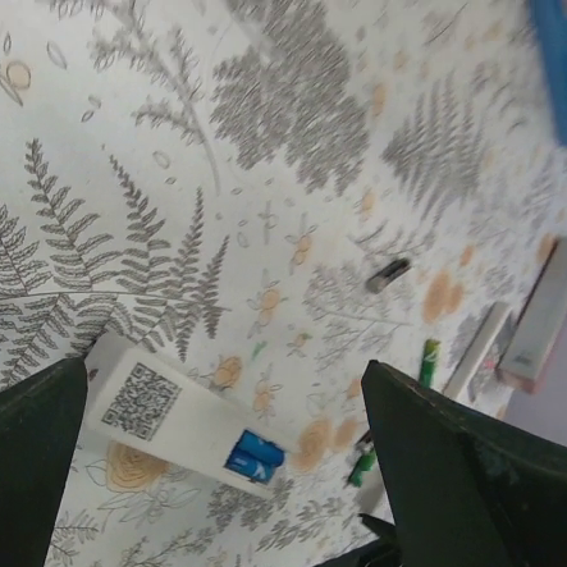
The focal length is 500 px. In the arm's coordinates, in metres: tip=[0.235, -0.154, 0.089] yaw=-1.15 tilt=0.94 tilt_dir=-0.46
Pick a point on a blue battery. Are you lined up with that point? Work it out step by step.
Blue battery: at (243, 463)
Where the gripper would land if it went straight down: (98, 317)
Offset right in the image ≈ 0.063 m
Offset up in the image ≈ -0.091 m
Image right, in the arm's axes = (cos(yaw), sin(yaw)) = (cos(-1.15), sin(-1.15)) = (0.408, -0.913)
Image up, in the arm's axes = (-sin(yaw), cos(yaw)) = (0.913, 0.408)
Move = offset right × image right + offset up × image up = 0.063 × (0.408, -0.913) + (-0.091) × (0.913, 0.408) = (-0.057, -0.095) m
New position = tip + move = (0.235, -0.154) + (-0.057, -0.095) = (0.178, -0.249) m
Length of the move = √((-0.057)² + (-0.095)²) = 0.111 m
Lined up (within 0.02 m)? 0.111 ≥ 0.02, so no
